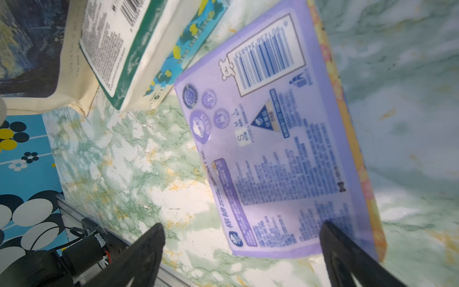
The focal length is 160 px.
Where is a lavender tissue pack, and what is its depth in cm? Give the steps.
Location: (280, 149)
Opposite edges: (206, 170), (351, 124)
Apparent size = √((351 - 206)² + (170 - 124)²) = 152 px
True size ≈ 8.8 cm
Distance from the camera = focal length × true size / apparent size = 160 × 8.8 / 152 = 9.3 cm
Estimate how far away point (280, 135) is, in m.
0.087
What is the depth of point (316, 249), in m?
0.091
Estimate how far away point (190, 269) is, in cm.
25.2
